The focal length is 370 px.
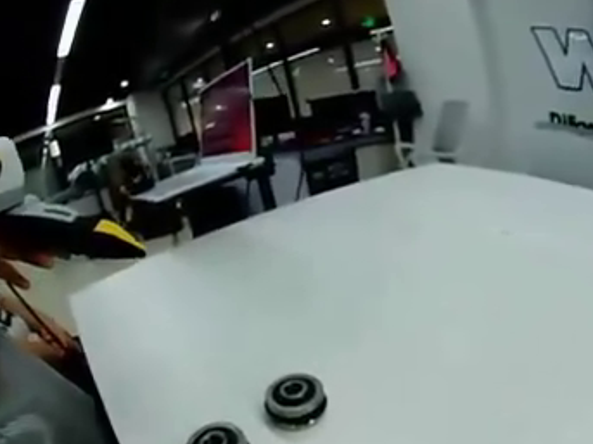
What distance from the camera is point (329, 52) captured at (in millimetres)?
3787

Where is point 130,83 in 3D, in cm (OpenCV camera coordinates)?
(-244.9, -233.6, 508.5)

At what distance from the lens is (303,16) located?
3.860 meters

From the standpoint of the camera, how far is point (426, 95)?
236.9 centimetres

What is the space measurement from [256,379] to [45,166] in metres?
5.718

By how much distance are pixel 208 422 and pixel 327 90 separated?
13.394 ft

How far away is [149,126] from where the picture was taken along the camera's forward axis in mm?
5425

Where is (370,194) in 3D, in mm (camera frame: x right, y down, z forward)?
(176, -71, 864)

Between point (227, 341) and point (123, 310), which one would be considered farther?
point (123, 310)

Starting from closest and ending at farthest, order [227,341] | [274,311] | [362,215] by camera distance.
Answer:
[227,341] → [274,311] → [362,215]

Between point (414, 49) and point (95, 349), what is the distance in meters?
2.655

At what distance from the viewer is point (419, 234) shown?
56.8cm

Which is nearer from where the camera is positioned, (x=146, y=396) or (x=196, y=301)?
(x=146, y=396)

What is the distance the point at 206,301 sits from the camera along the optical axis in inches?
17.27

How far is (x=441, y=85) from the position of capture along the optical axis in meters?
2.238

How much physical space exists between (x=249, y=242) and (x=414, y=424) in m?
0.468

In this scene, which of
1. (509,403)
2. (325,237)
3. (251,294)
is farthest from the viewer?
(325,237)

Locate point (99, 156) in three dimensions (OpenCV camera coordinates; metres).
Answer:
(-2.015, -0.807, 3.451)

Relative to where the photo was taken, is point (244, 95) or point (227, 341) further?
point (244, 95)

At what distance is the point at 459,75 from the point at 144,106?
187.55 inches

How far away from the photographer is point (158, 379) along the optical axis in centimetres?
29.7

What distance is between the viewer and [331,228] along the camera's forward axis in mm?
641

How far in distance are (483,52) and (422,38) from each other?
453 mm
